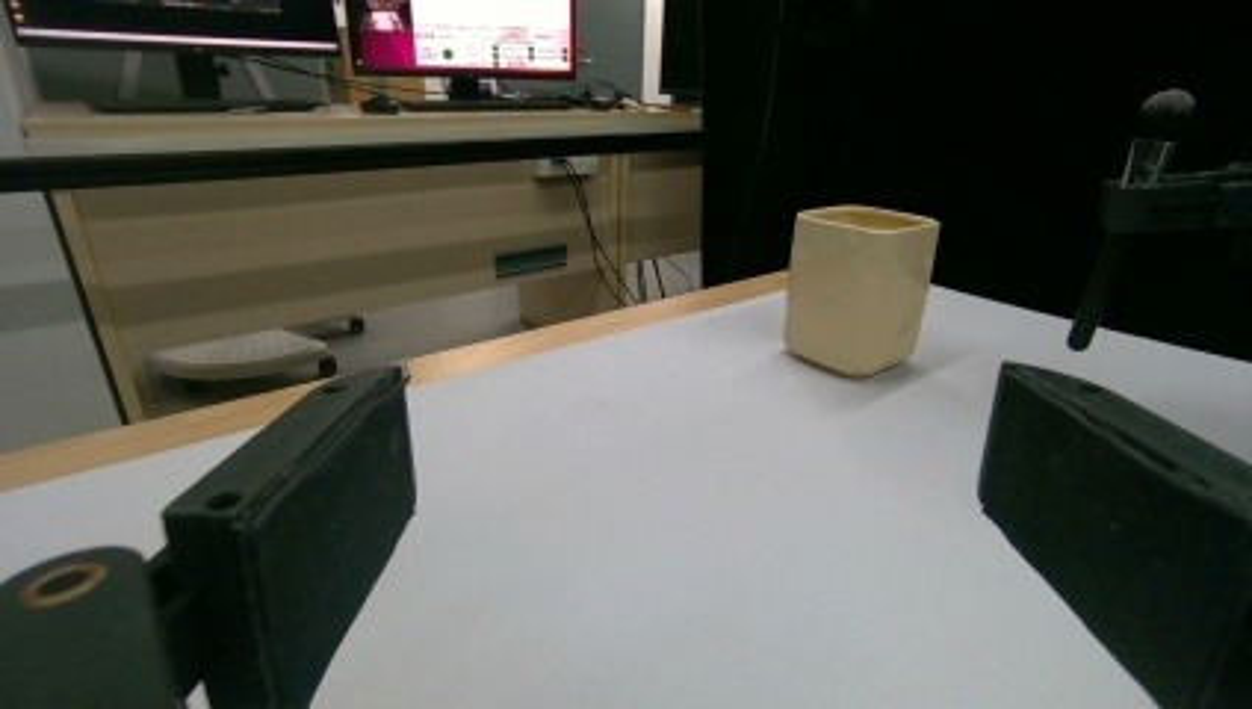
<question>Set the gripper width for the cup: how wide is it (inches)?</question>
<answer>3.9 inches</answer>
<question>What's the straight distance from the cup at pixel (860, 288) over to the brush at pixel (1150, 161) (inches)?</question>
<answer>6.4 inches</answer>
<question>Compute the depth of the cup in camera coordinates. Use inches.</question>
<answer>17.1 inches</answer>
